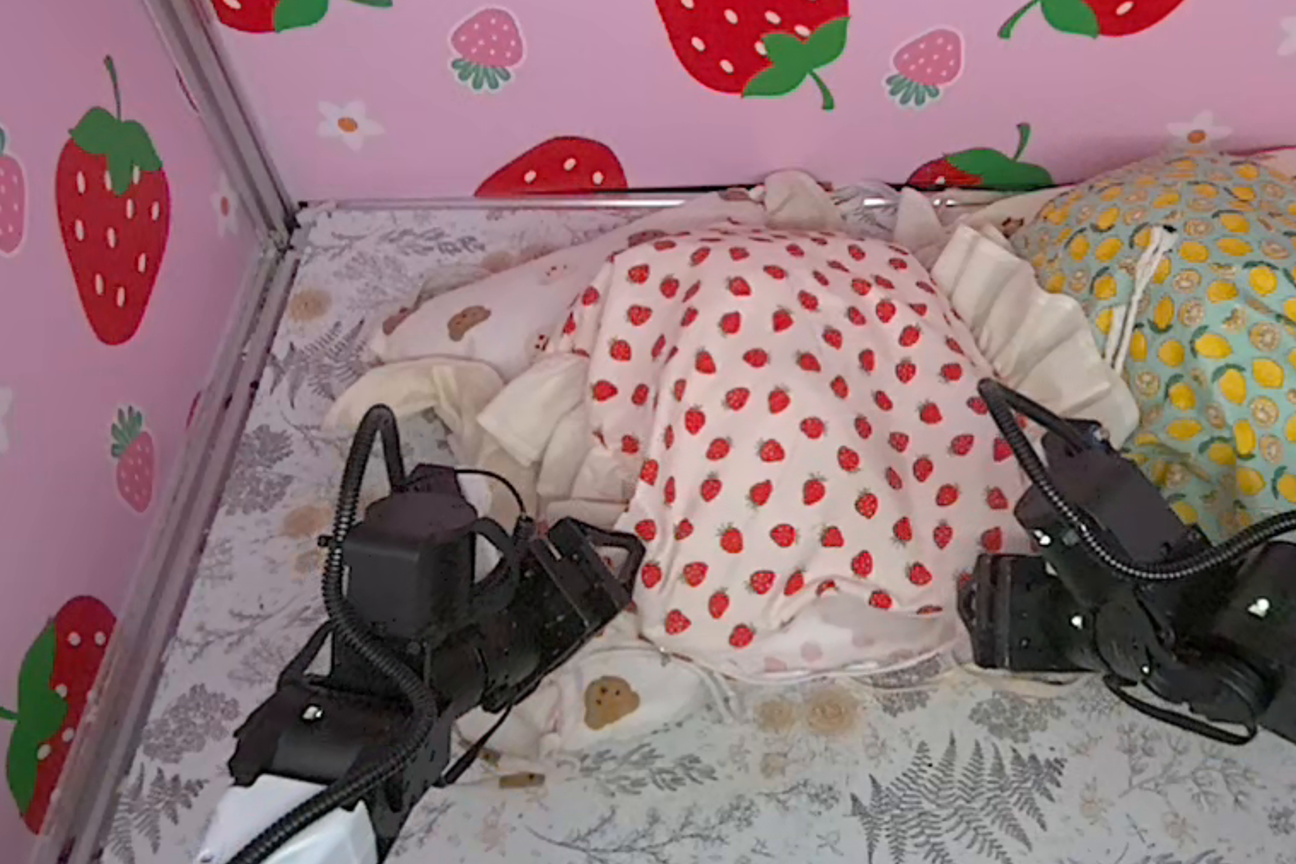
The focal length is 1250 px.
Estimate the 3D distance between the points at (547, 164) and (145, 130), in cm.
36.6
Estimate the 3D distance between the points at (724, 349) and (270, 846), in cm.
43.8
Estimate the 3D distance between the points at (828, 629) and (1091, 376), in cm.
26.2
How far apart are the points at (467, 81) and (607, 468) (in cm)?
49.1
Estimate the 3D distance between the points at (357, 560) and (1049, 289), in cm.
54.5
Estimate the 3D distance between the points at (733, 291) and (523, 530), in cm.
27.1
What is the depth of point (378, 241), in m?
1.22
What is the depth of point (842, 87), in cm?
119.9
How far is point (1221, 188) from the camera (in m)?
0.95
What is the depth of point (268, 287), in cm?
124.3
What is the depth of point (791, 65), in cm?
117.2
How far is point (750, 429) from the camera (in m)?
0.85
